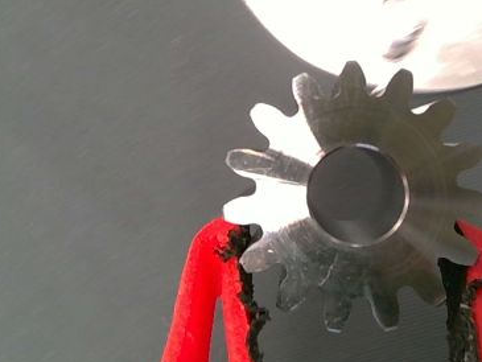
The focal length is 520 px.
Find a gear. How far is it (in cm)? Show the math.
Pixel: (349, 268)
Edges: (247, 269), (441, 142)
Size in pixels = √((441 − 247)² + (269 − 142)²) = 232 px
Actual size ≈ 3.7 cm
Distance from the camera = focal length × actual size / size in pixels = 520 × 3.7 / 232 = 8.3 cm
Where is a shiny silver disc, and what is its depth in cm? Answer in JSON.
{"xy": [464, 17], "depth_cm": 16.1}
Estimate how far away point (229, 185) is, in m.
0.162
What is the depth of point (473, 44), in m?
0.160
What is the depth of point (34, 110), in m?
0.165
